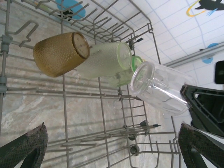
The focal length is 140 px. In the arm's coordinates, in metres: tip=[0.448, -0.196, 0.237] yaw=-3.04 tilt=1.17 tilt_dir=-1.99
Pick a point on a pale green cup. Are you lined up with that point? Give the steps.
Pale green cup: at (105, 59)
Spot straight below the gripper: (13, 142)
Error right in the picture ≈ 0.086 m
Error up in the picture ≈ 0.153 m
Picture right, in the arm's axes = (cos(yaw), sin(yaw)) = (cos(-3.04), sin(-3.04)) = (-0.995, -0.101)
Picture up, in the arm's axes = (-sin(yaw), cos(yaw)) = (0.101, -0.995)
Move = error right * picture right + error up * picture up = 0.086 * (-0.995, -0.101) + 0.153 * (0.101, -0.995) = (-0.070, -0.161) m
New position = tip + move = (0.448, -0.196) + (-0.070, -0.161) = (0.378, -0.357) m
Distance to move = sqrt((-0.070)^2 + (-0.161)^2) = 0.176 m
Lined up (within 0.02 m)? 0.176 >= 0.02, so no
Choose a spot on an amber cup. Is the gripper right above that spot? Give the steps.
Amber cup: at (61, 54)
Spot straight below the gripper: (13, 142)
Error right in the picture ≈ 0.004 m
Error up in the picture ≈ 0.130 m
Picture right, in the arm's axes = (cos(yaw), sin(yaw)) = (cos(-3.04), sin(-3.04)) = (-0.995, -0.101)
Picture up, in the arm's axes = (-sin(yaw), cos(yaw)) = (0.101, -0.995)
Move = error right * picture right + error up * picture up = 0.004 * (-0.995, -0.101) + 0.130 * (0.101, -0.995) = (0.009, -0.130) m
New position = tip + move = (0.448, -0.196) + (0.009, -0.130) = (0.457, -0.326) m
Distance to move = sqrt(0.009^2 + (-0.130)^2) = 0.130 m
Lined up (within 0.02 m)? 0.130 >= 0.02, so no
